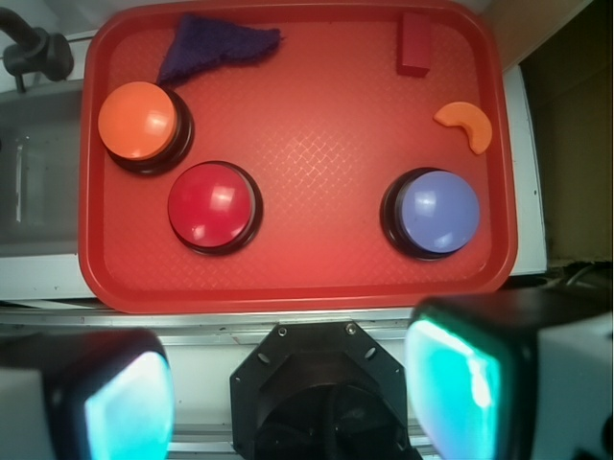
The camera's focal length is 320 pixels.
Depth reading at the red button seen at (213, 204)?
25.7 cm
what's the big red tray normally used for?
carrying or holding items
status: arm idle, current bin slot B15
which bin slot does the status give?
The bin slot is B15.
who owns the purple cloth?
can't tell from the photo
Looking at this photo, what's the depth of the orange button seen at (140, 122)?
26.6 cm
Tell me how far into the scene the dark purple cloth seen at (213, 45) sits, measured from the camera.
28.9 cm
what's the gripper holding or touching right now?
It doesn't appear to be holding anything.
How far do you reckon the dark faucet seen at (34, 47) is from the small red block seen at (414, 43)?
36.5 cm
